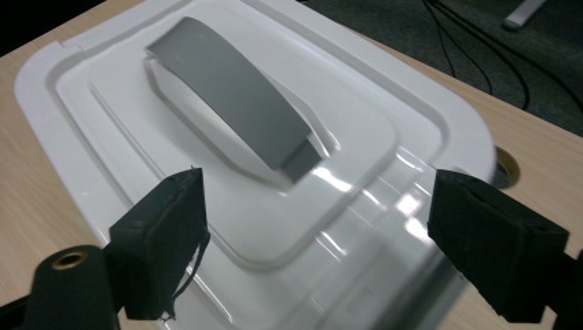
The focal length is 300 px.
From where this photo was taken, how far away is the spot at pixel (530,98)?
Approximately 3.6ft.
Could you estimate how far the spot at pixel (568,44) is from the camera?
Approximately 4.0ft.
How far back from the lens is the spot at pixel (534,138)?
Approximately 1.0ft.
Which of these is closer to the viewer: the spot at pixel (506,296) or the spot at pixel (362,21)?
The spot at pixel (506,296).
How far back from the lens is the spot at pixel (435,47)?
Approximately 4.1ft.
How far does the spot at pixel (435,47) sit from the spot at pixel (362,21)?
Approximately 1.1ft.
How far off is the spot at pixel (422,52) from whoever took this picture?
Approximately 4.1ft.
